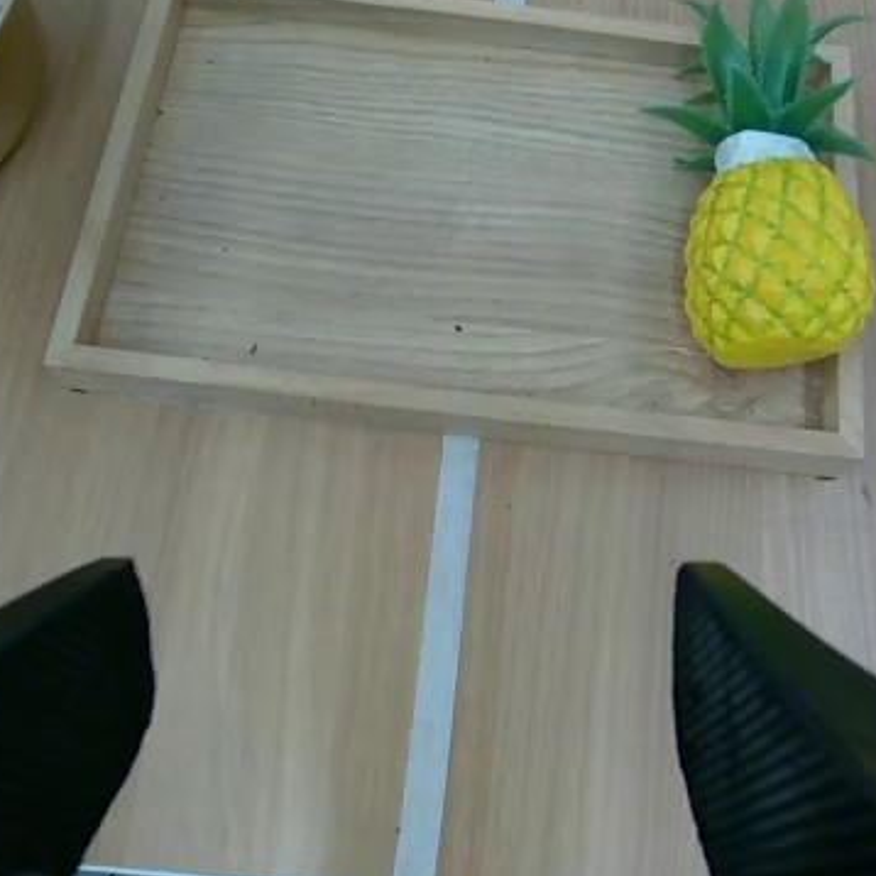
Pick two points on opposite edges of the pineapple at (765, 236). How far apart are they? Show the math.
Physical size ≈ 12.0 cm
Endpoints: (749, 11), (775, 365)
Apparent size = √((775 - 749)² + (365 - 11)²) = 355 px
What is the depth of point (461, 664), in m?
0.296
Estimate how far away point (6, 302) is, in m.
0.326
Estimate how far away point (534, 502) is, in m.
0.314
